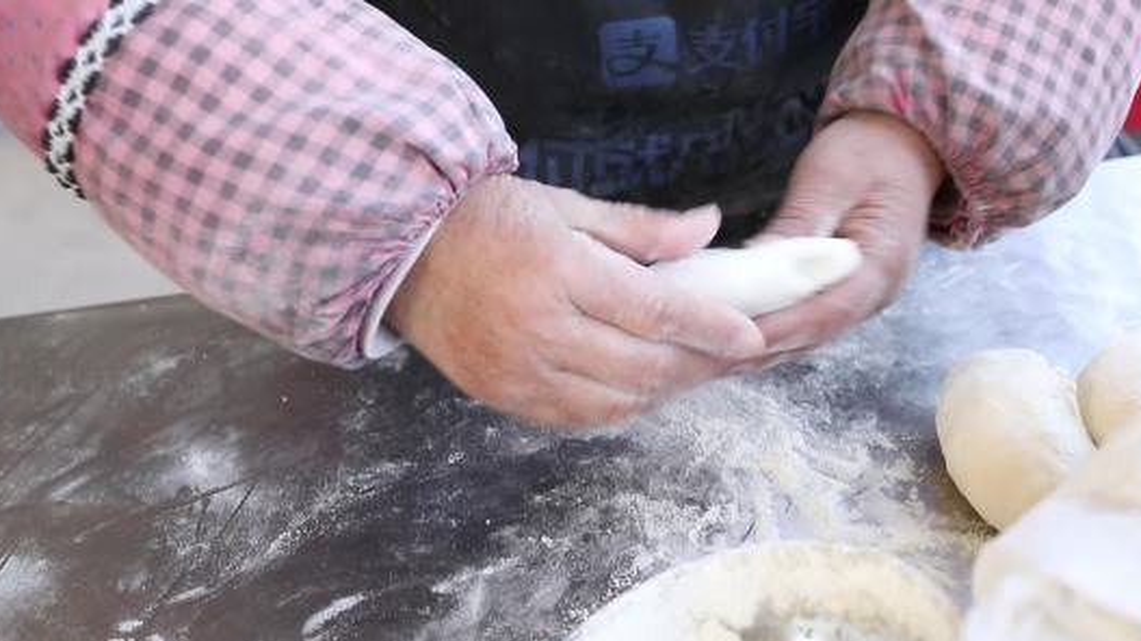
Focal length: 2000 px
Q: How far does the dough ball in hands at pixel (765,271) lie from the point of view of this shot?
Options: 0.86 m | 1.30 m
A: 0.86 m
Q: Determine the length of the dough ball in hands at pixel (765,271).
Options: 0.24 m | 0.15 m | 0.09 m
A: 0.09 m
